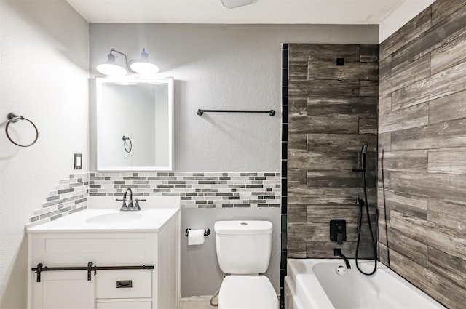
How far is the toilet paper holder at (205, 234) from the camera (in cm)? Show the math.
Endpoints: (185, 232), (210, 231)
Physical size ≈ 21.1 cm
Size in pixels = √((210 − 185)² + (232 − 231)²) = 25 px
Focal length ≈ 260 px
Depth = focal length × physical size ÷ size in pixels = 260 × 21.1 ÷ 25 = 219.4 cm
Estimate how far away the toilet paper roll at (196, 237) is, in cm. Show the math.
Endpoints: (187, 237), (204, 237)
Physical size ≈ 13.1 cm
Size in pixels = 204 − 187 = 17 px
Depth = focal length × physical size ÷ size in pixels = 260 × 13.1 ÷ 17 = 200.4 cm
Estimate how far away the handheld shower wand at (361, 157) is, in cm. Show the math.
Endpoints: (367, 144), (355, 172)
Physical size ≈ 23.3 cm
Size in pixels = √((367 − 355)² + (172 − 144)²) = 30 px
Depth = focal length × physical size ÷ size in pixels = 260 × 23.3 ÷ 30 = 201.9 cm
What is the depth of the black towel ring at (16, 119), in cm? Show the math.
Endpoints: (21, 115), (21, 147)
Physical size ≈ 17.0 cm
Size in pixels = 147 − 115 = 32 px
Depth = focal length × physical size ÷ size in pixels = 260 × 17.0 ÷ 32 = 138.1 cm
